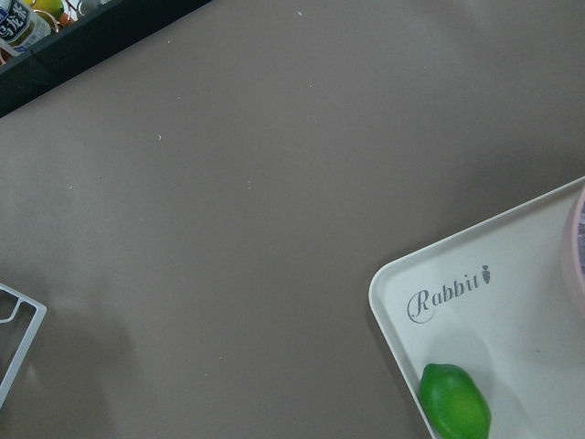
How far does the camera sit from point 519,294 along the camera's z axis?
390 millimetres

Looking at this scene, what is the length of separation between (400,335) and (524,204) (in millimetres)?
170

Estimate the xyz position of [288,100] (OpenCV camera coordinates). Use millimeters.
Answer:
(-5, -135, 470)

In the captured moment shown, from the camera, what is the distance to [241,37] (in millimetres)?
497

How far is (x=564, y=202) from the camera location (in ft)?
1.319

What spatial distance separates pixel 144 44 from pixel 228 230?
26.1 cm

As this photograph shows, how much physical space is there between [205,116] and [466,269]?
321mm

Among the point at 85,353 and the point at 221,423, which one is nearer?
the point at 221,423

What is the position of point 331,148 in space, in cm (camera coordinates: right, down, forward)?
(4.1, -7.8, 45.0)

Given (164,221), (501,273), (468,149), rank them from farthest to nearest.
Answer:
(164,221)
(468,149)
(501,273)

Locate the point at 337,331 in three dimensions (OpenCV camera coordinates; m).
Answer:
(0.043, 0.105, 0.409)

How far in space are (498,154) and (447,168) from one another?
0.051 meters

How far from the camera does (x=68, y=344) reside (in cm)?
45.0

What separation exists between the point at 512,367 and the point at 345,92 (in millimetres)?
314

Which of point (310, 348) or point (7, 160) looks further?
point (7, 160)

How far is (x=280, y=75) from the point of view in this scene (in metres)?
0.479

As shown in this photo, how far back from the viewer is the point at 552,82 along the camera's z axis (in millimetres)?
428

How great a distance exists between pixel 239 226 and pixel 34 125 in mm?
294

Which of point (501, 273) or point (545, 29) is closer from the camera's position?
point (501, 273)

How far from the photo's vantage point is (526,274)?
0.393 m

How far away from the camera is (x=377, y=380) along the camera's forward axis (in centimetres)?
39.4

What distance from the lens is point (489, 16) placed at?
0.454 metres

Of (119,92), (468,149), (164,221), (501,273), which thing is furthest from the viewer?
(119,92)
